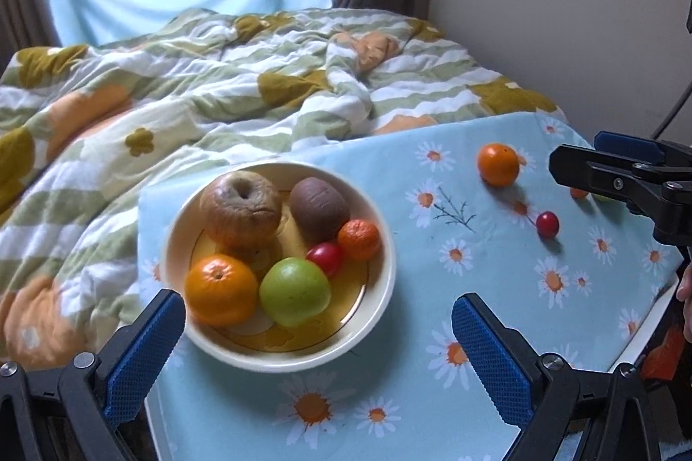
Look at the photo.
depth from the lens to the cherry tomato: The depth is 30.0 cm.
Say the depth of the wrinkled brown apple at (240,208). That's 24.0 cm.
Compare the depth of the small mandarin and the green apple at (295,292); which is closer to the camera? The green apple, I think.
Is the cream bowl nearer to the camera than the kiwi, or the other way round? It looks like the cream bowl is nearer.
